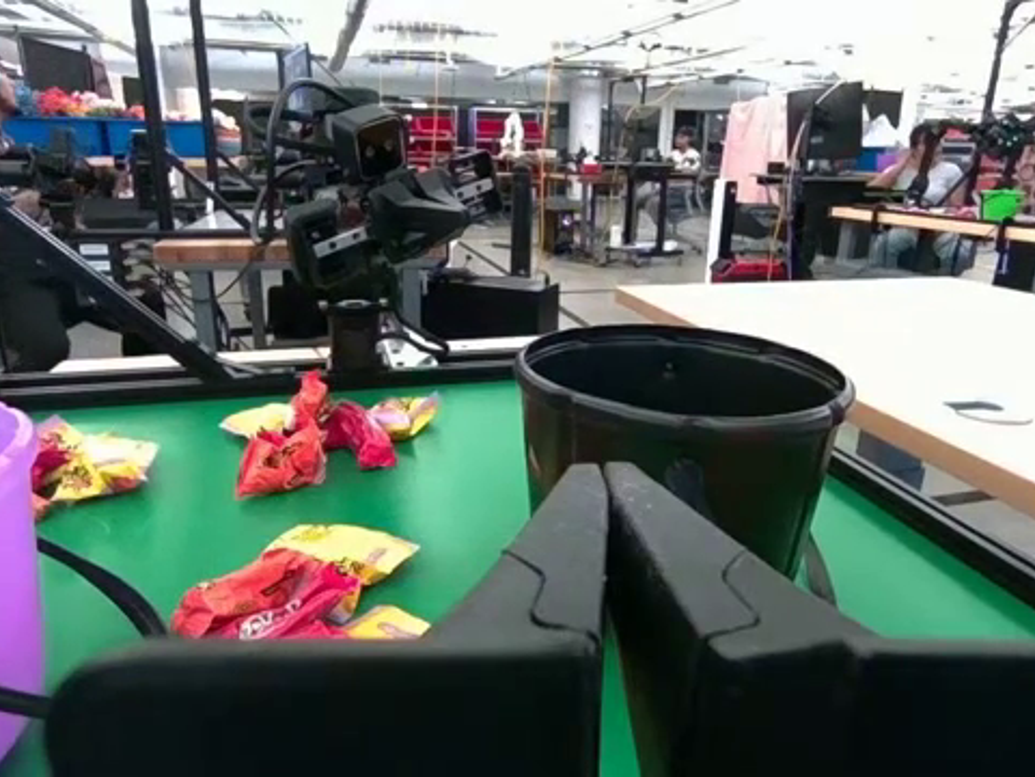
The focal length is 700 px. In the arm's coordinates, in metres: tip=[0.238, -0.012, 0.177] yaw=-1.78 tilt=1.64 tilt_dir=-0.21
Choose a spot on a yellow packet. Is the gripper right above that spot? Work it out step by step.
Yellow packet: at (376, 624)
Spot straight below the gripper: below the image
Offset right in the image: about -0.087 m
Offset up in the image: about 0.217 m
Image right, in the arm's axes = (cos(yaw), sin(yaw)) = (cos(-1.78), sin(-1.78)) = (-0.208, -0.978)
Image up, in the arm's axes = (-sin(yaw), cos(yaw)) = (0.978, -0.208)
Move = offset right * image right + offset up * image up = -0.087 * (-0.208, -0.978) + 0.217 * (0.978, -0.208) = (0.230, 0.040) m
Target = tip + move = (0.238, -0.012) + (0.230, 0.040) = (0.468, 0.028) m
Length of the move = sqrt(0.230^2 + 0.040^2) = 0.233 m
Lined up (within 0.02 m)? 0.233 >= 0.02, so no
